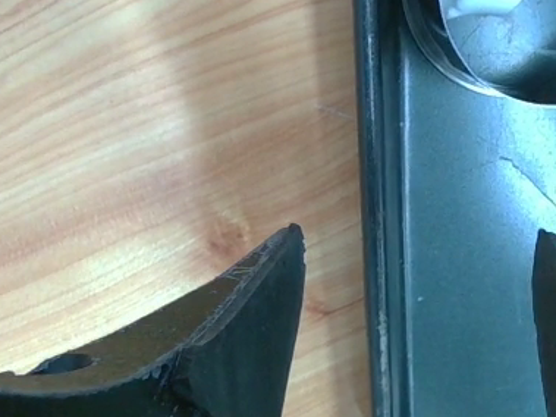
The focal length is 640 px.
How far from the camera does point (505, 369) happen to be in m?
0.22

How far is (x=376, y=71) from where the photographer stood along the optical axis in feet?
0.54

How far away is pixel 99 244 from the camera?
8.07 inches

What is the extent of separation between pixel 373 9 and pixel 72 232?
0.360ft

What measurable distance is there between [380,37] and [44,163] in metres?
0.10

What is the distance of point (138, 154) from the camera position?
0.20 metres

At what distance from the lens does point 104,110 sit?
0.19 m

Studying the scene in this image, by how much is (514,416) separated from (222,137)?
143 mm

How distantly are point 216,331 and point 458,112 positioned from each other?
0.13 m

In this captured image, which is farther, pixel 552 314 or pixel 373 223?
pixel 373 223

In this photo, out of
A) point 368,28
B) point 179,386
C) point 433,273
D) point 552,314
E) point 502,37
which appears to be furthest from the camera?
point 433,273

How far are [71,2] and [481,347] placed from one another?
166mm

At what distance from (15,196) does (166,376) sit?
141mm

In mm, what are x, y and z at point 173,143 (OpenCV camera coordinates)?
(-29, -19, 195)

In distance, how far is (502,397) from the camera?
221 millimetres

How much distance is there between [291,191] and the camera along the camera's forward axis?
199mm

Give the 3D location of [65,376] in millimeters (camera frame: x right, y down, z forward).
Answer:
(-22, 18, 76)

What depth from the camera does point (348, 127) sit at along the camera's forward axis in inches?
7.60

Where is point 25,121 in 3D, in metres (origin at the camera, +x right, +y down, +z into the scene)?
(-0.068, -0.025, 0.194)

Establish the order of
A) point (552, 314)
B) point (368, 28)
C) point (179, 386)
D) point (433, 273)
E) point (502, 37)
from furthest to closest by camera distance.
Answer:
point (433, 273) → point (502, 37) → point (368, 28) → point (552, 314) → point (179, 386)

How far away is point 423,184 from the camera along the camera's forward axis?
0.650 ft

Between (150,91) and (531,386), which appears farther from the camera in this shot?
(531,386)
